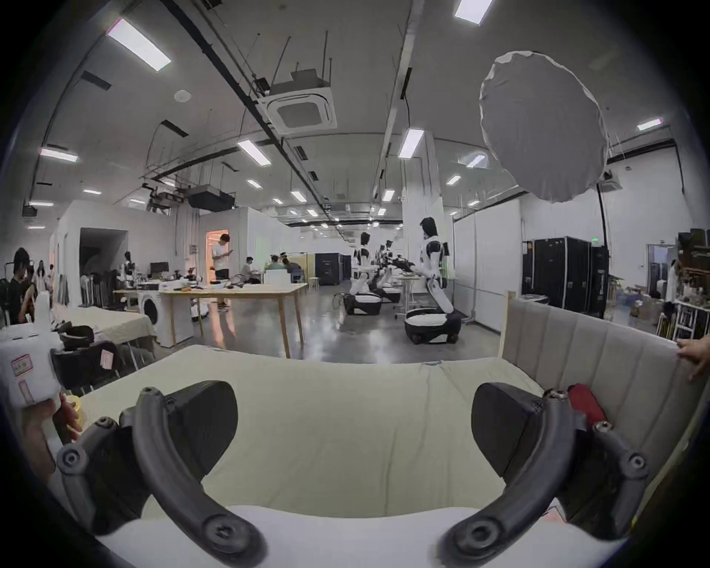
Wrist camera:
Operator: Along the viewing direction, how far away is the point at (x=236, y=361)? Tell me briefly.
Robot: From the lens, the point at (x=236, y=361) is about 101 cm away.
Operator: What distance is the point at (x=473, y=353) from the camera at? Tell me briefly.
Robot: From where the picture was taken, the point at (x=473, y=353) is about 202 cm away.
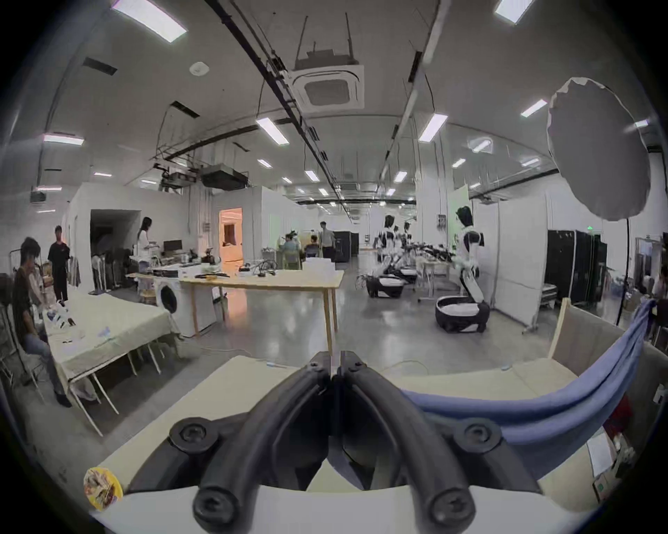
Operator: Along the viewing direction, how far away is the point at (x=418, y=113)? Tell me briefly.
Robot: From the lens, the point at (x=418, y=113) is about 447 cm away.
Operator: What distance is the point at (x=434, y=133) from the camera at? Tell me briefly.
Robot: From where the picture was taken, the point at (x=434, y=133) is about 319 cm away.
